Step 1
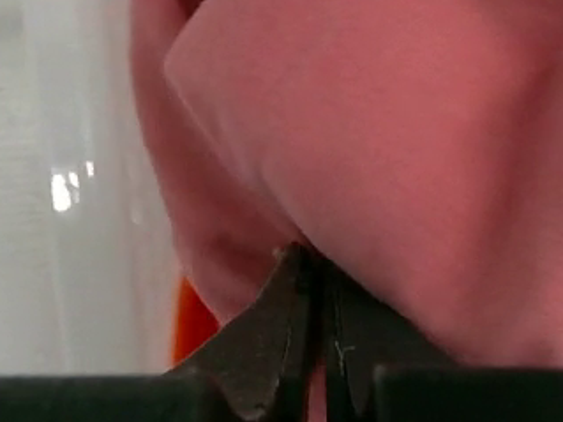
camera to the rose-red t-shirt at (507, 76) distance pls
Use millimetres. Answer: Approx. 126 mm.
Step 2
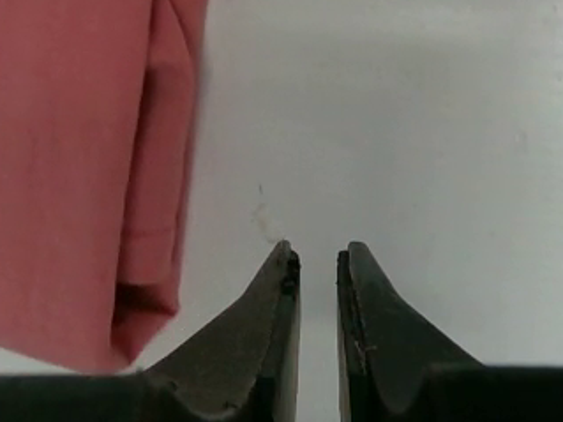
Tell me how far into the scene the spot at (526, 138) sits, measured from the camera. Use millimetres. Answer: Approx. 210 mm.
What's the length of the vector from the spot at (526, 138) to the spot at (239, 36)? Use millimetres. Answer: Approx. 98 mm.
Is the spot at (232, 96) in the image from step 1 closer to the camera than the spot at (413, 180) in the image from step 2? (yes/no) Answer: Yes.
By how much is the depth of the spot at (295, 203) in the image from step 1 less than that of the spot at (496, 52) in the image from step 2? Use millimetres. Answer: 83 mm.
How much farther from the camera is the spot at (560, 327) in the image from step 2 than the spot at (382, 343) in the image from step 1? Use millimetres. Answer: 132 mm.
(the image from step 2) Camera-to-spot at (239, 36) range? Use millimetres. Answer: Approx. 229 mm.
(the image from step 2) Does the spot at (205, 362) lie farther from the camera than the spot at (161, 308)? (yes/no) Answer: No.
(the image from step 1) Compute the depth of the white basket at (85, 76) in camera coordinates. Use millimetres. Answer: Approx. 240 mm.
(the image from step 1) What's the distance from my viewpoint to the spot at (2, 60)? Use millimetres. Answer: Approx. 235 mm.
